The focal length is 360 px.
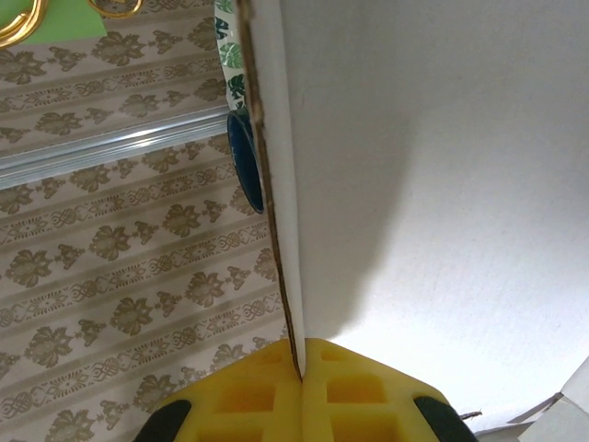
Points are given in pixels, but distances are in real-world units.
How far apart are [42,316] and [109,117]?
36.6cm

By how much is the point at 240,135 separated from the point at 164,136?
465 millimetres

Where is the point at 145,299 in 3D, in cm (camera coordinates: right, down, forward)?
(-27.6, 14.4, 65.2)

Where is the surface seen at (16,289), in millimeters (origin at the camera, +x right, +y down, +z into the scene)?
(-486, 119, 614)

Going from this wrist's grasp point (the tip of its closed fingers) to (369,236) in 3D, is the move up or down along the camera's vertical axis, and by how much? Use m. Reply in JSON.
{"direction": "up", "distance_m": 0.032}

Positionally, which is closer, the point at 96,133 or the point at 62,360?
the point at 62,360

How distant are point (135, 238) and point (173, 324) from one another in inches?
6.97

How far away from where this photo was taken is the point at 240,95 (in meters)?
0.400

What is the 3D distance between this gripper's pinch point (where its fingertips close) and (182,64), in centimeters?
60.7

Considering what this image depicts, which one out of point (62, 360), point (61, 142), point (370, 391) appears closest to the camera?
point (370, 391)

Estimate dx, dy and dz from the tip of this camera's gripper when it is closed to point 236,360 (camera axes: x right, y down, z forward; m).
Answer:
(-0.113, 0.219, 0.561)

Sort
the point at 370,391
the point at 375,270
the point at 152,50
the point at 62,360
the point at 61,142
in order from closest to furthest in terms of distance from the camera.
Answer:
the point at 370,391, the point at 375,270, the point at 152,50, the point at 62,360, the point at 61,142

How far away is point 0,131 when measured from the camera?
57.3cm

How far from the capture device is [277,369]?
2.93 inches

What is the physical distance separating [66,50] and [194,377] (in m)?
0.546

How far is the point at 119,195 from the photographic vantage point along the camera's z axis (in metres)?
0.690

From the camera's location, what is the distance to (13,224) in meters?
0.638

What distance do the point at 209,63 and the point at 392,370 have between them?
0.640 metres

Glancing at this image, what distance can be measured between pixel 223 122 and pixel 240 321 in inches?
16.04

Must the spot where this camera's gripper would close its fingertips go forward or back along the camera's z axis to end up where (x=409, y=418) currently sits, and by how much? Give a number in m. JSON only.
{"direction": "back", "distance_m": 0.036}

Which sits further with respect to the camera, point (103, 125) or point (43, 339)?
point (103, 125)

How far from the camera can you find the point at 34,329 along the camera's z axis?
60.4 cm

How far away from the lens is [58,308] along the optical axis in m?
0.619

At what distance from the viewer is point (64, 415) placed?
580 millimetres

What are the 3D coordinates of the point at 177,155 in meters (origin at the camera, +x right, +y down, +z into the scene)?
(-0.246, -0.134, 0.734)

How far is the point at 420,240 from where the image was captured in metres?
0.094
